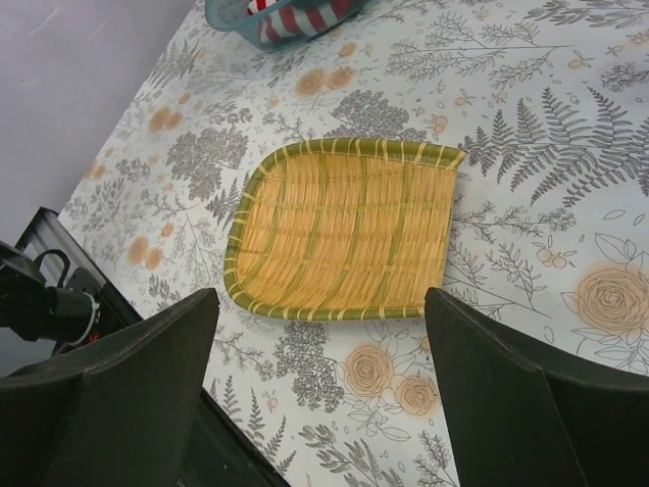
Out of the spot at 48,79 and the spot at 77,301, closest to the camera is the spot at 77,301.
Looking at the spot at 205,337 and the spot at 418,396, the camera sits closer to the spot at 205,337.
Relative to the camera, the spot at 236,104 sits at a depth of 0.522 metres.
